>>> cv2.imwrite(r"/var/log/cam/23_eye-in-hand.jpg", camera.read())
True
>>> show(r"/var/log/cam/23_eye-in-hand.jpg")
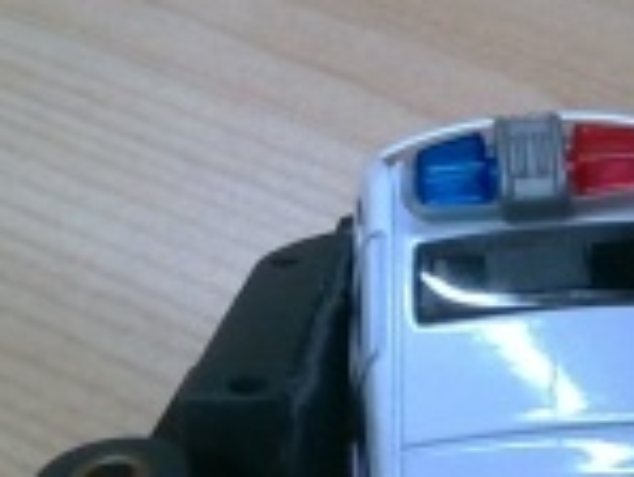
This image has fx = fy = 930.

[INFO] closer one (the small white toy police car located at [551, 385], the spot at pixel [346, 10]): the small white toy police car located at [551, 385]
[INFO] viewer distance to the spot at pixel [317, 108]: 5.5 in
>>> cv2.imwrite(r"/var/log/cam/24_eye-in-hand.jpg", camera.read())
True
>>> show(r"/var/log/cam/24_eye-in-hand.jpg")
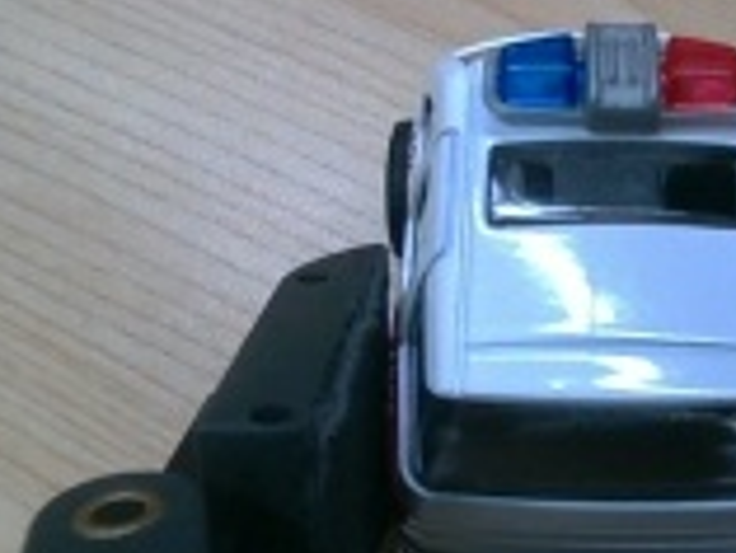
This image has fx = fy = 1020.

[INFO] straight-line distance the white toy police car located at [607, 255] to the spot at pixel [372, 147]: 2.2 in
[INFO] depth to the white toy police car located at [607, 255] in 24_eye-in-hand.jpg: 3.1 in
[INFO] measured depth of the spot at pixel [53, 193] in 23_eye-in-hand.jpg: 5.5 in
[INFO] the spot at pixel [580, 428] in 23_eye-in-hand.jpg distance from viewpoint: 2.8 in
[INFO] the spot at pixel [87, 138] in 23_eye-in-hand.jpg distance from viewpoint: 5.6 in
